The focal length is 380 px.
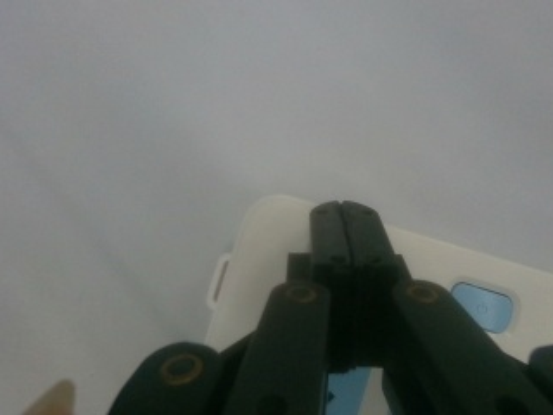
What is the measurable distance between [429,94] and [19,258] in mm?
173

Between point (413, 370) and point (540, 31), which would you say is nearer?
point (413, 370)

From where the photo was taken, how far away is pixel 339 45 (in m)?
0.144

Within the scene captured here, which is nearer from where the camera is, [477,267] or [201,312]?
[477,267]

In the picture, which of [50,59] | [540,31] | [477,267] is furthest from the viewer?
[50,59]

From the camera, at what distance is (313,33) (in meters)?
0.145

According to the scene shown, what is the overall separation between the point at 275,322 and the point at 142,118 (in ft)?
0.381

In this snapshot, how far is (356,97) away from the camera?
0.467 ft

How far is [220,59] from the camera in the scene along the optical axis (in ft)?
0.491

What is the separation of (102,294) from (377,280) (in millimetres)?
117

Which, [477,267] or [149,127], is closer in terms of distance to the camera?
[477,267]

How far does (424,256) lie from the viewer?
10.8 centimetres

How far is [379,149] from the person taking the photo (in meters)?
0.140

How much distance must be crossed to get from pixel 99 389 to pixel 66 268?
0.159 feet

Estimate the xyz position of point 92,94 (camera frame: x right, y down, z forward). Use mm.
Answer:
(-73, -45, 156)

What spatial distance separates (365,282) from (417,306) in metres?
0.013

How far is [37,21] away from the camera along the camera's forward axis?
160 mm

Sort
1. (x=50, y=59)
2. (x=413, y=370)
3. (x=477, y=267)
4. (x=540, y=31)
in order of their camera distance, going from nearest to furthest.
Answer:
1. (x=413, y=370)
2. (x=477, y=267)
3. (x=540, y=31)
4. (x=50, y=59)

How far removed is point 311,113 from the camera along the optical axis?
14.4 centimetres

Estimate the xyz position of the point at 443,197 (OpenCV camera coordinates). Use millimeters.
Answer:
(63, -4, 136)

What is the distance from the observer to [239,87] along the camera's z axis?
0.486ft

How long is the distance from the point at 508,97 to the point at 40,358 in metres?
0.207

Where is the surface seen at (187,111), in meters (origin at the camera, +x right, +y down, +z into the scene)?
(-0.034, -0.038, 0.150)
